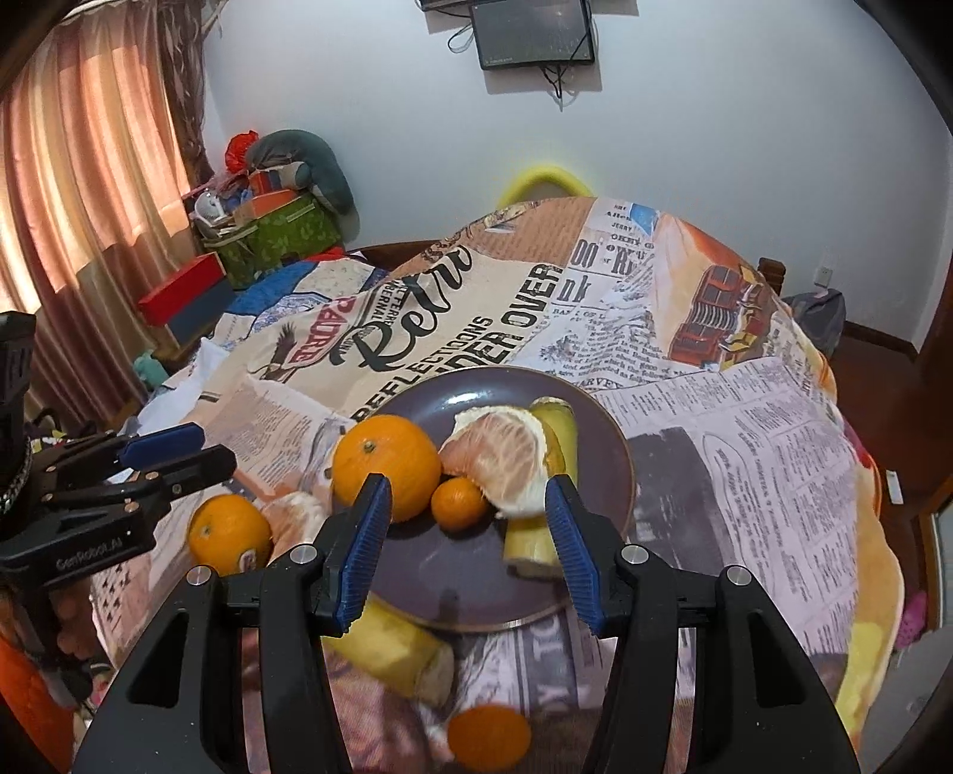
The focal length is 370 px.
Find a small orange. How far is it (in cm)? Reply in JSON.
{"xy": [458, 503], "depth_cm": 19.8}
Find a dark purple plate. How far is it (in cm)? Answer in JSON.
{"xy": [445, 581], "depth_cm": 19.1}
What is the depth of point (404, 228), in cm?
153.3
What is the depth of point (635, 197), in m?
1.127
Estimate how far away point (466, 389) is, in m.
0.283
